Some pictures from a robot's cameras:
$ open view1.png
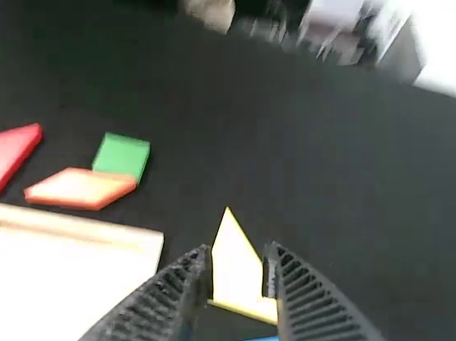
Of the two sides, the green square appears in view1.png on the left.
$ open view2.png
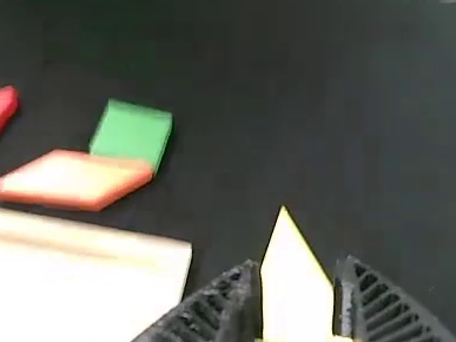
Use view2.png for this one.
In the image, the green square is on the left.
